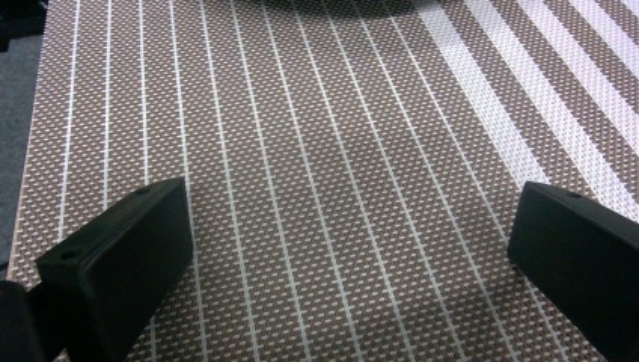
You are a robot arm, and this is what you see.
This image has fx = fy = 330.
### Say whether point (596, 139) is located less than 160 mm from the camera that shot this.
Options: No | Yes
Yes

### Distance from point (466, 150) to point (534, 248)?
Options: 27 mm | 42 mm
42 mm

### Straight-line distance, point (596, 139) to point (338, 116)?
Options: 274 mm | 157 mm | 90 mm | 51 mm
90 mm

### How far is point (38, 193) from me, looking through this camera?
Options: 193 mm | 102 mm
102 mm

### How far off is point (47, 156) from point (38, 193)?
14 mm

